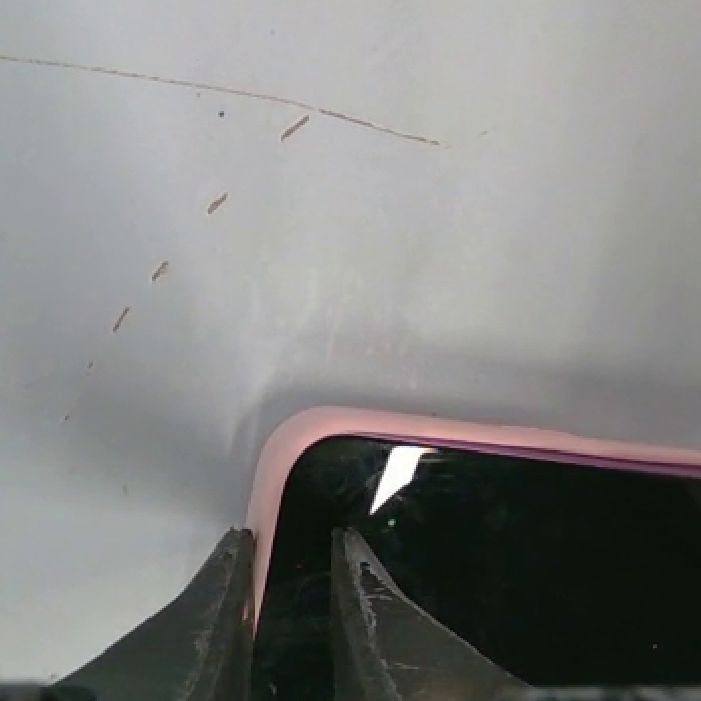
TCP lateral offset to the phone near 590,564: 6.5 centimetres right
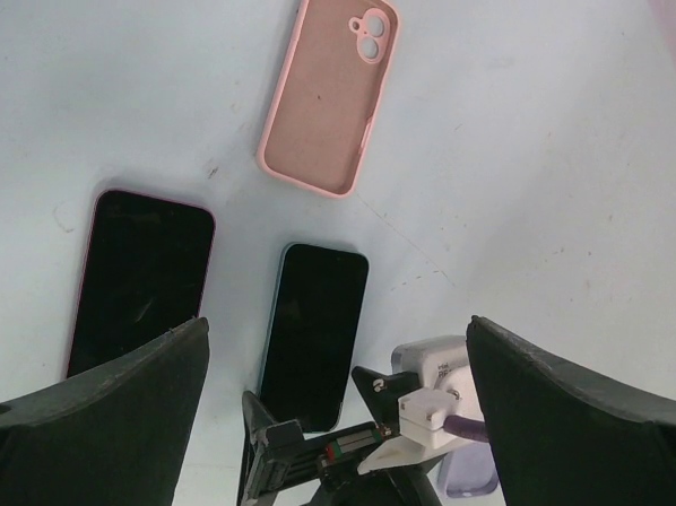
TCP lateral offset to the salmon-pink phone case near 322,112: 1.2 centimetres left
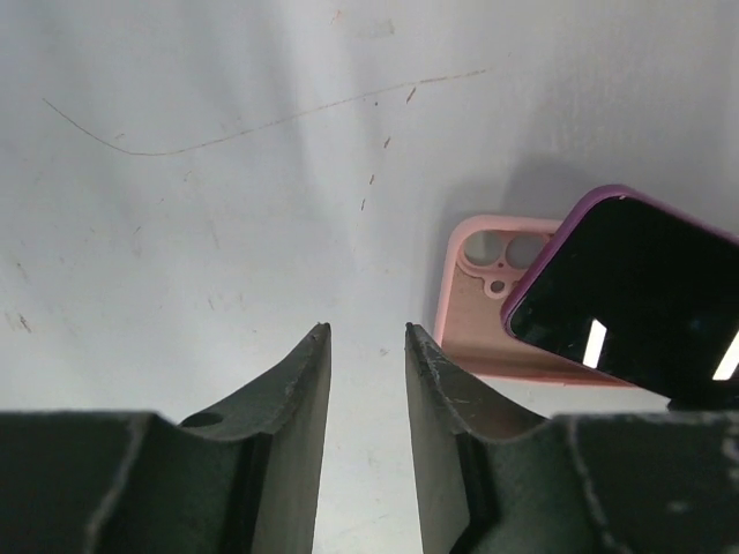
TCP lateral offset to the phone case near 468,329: 4.5 centimetres right
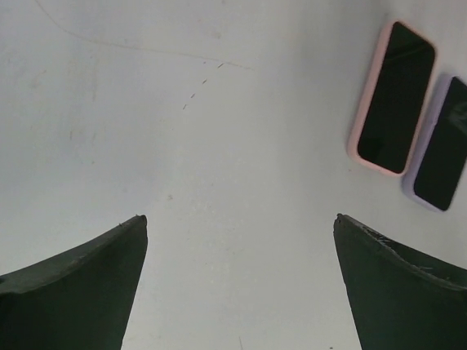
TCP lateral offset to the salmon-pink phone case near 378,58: 13.7 centimetres right
